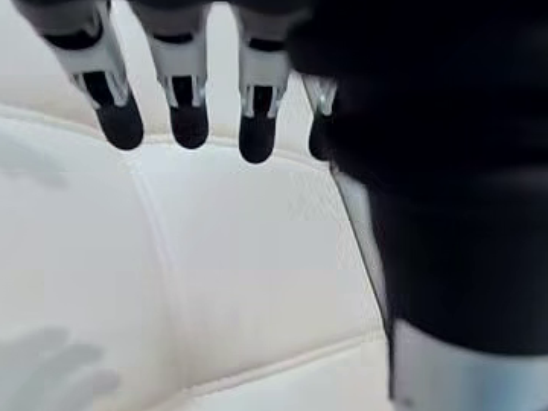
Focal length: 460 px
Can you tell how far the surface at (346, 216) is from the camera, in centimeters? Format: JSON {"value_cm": 51.6}
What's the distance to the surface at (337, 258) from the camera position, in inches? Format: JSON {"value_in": 18.5}
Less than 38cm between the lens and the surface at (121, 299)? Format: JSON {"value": true}
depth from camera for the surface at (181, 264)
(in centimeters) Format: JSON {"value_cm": 32.3}
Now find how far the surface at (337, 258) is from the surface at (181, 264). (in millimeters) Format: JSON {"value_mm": 198}
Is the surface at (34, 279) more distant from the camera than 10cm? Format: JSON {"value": true}
